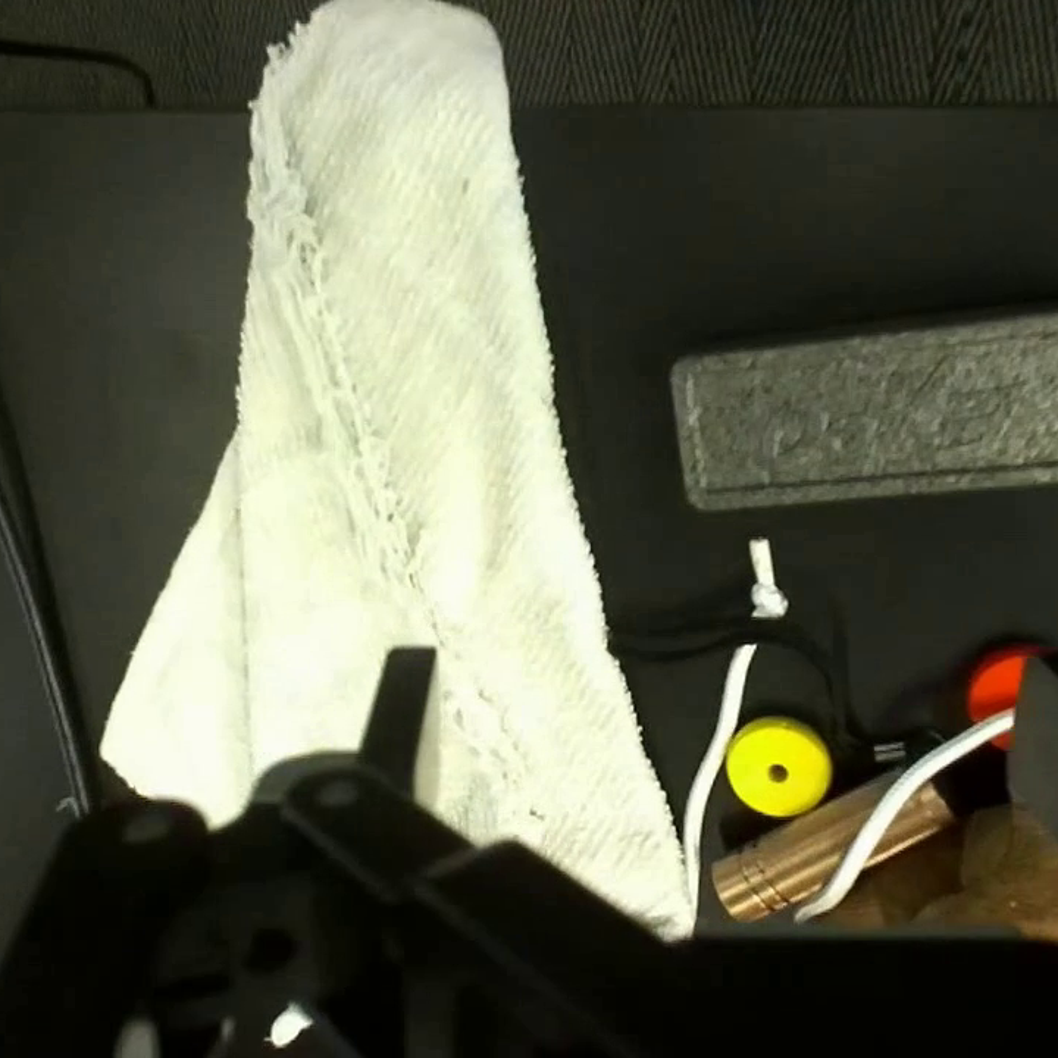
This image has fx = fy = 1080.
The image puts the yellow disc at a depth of fifteen inches.
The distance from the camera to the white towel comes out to fifteen inches.
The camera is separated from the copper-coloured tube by fifteen inches.
